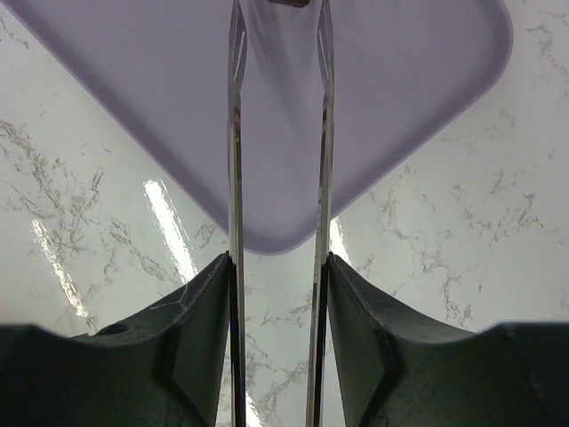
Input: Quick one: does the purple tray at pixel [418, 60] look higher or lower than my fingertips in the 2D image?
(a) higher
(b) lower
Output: a
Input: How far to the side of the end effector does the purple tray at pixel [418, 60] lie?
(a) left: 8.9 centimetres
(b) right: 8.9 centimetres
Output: b
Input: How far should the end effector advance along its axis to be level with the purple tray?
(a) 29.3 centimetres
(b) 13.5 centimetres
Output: b
